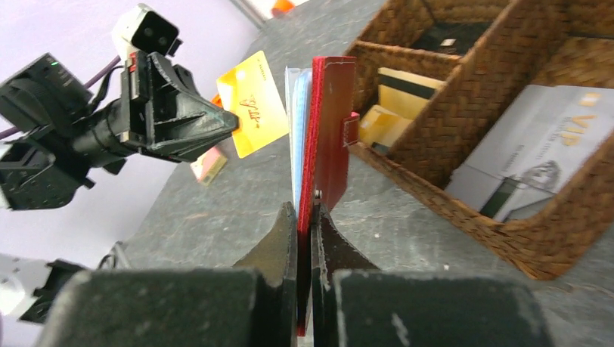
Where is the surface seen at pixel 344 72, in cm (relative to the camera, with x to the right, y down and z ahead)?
(1.5, -3.9, 12.7)

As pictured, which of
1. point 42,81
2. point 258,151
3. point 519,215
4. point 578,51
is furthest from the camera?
point 258,151

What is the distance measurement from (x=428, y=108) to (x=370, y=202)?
0.413 feet

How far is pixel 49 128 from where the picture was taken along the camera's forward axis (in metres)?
0.315

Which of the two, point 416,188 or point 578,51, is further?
point 578,51

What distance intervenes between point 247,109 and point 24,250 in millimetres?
732

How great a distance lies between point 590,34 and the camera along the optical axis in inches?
10.15

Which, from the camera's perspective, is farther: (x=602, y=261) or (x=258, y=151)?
(x=258, y=151)

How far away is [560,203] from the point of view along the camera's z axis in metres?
0.153

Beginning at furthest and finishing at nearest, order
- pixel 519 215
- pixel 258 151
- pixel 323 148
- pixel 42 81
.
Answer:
pixel 258 151, pixel 42 81, pixel 519 215, pixel 323 148

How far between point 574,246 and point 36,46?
0.911m

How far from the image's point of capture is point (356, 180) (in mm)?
361

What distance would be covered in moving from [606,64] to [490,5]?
0.363 feet

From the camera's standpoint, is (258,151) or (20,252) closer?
(258,151)

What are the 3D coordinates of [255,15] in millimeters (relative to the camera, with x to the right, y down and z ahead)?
(-150, -458, 943)

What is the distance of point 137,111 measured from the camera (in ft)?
1.003

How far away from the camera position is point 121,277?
34 millimetres

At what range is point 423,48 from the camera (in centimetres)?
37.0

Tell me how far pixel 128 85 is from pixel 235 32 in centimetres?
70.2

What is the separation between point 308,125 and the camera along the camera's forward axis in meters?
0.105

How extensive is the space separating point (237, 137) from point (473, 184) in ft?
0.654

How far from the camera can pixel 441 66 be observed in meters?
0.266

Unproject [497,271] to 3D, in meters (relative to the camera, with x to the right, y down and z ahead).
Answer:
(0.132, 0.068, 0.225)
